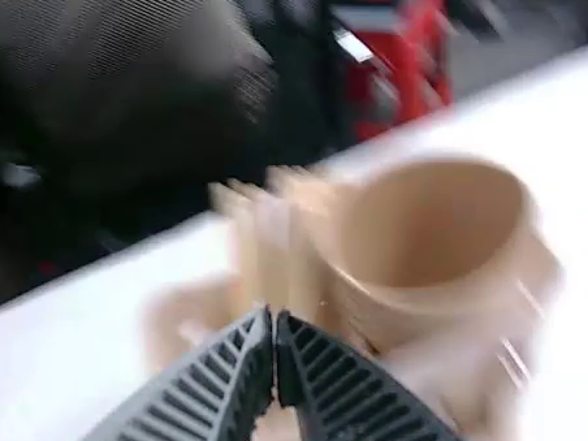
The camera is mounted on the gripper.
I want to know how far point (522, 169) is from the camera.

40.9cm.

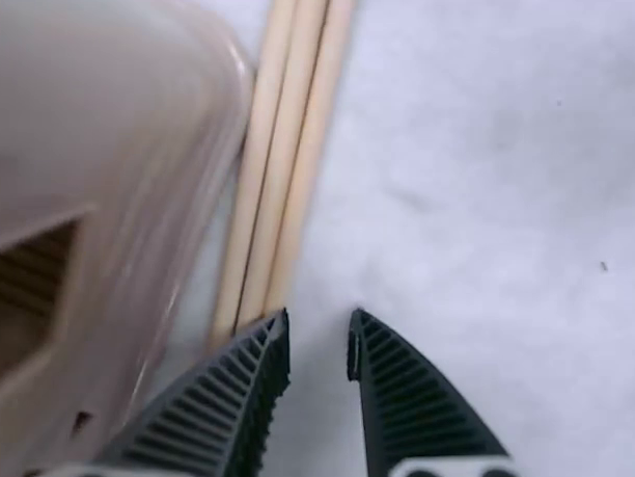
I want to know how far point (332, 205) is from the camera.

11.5cm.

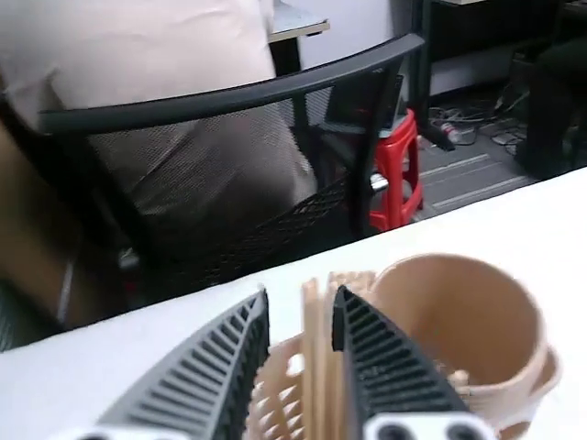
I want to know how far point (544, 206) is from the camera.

47.4cm.

